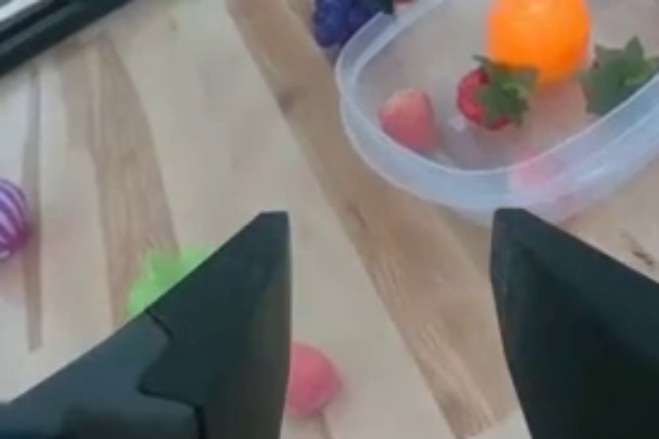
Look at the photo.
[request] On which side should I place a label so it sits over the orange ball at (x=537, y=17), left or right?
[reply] right
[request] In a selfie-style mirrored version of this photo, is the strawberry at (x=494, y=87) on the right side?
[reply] no
